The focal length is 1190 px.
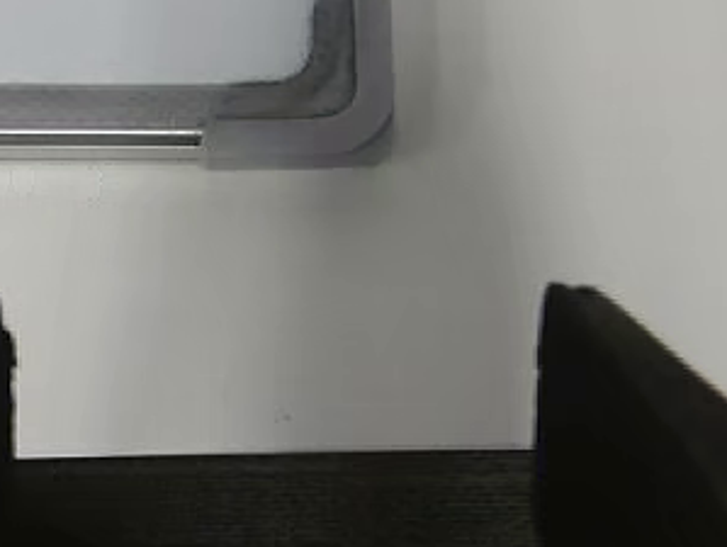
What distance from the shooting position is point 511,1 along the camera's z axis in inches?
12.03

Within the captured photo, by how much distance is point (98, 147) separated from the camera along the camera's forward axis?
0.939 ft

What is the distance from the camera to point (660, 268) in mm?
299

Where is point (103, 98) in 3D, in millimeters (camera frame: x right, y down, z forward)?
(-63, -42, 284)

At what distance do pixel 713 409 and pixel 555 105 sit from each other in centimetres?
21.2

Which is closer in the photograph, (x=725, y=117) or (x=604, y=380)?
(x=604, y=380)

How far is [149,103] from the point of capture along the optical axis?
0.284 metres

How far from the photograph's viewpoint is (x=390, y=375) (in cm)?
29.1

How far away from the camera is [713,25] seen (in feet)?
1.012

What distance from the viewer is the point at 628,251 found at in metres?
0.299

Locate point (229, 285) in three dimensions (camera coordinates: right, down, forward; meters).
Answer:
(-0.033, 0.003, 0.292)

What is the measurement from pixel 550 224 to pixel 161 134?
0.098 meters

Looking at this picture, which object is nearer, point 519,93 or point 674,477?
point 674,477

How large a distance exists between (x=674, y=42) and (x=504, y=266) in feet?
0.242

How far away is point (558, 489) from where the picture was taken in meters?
0.118

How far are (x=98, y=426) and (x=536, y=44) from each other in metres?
0.144

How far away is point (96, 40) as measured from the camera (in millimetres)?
288

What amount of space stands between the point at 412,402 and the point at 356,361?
0.016 meters

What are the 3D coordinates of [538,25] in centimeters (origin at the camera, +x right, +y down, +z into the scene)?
(4.5, -6.4, 30.5)

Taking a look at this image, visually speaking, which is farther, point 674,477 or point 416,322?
point 416,322

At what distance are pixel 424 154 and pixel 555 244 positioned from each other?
39 millimetres
